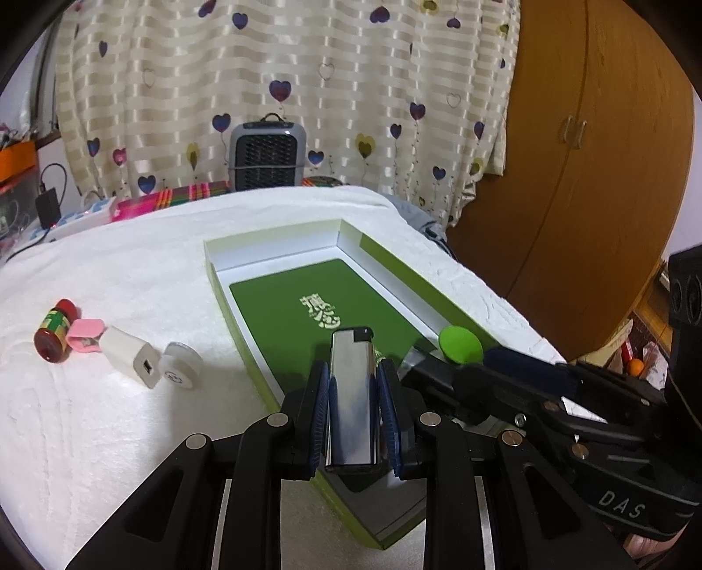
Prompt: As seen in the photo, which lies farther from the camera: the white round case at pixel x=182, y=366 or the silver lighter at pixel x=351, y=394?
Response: the white round case

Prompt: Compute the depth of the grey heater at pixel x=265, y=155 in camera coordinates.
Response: 0.344 metres

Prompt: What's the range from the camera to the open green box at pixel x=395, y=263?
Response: 0.233 metres

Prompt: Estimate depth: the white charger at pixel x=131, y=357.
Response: 0.116 metres

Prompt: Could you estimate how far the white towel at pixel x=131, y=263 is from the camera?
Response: 0.216 metres

